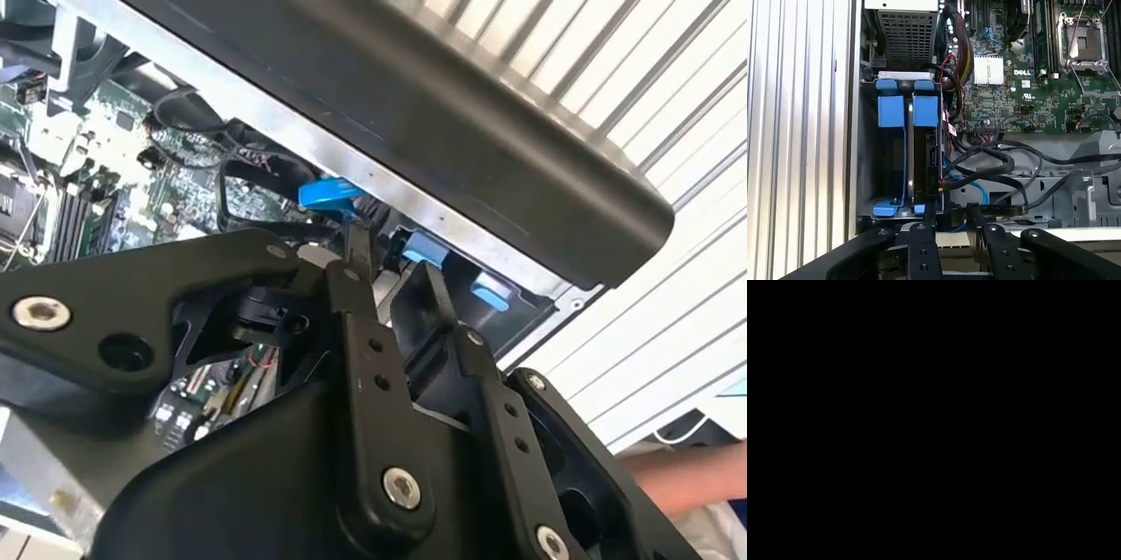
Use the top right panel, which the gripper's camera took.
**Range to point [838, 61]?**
35.8 cm

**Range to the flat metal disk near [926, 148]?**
19.6 cm

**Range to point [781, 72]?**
34.6 cm

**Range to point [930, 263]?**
7.4 cm

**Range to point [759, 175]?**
32.8 cm

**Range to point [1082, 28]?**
36.0 cm

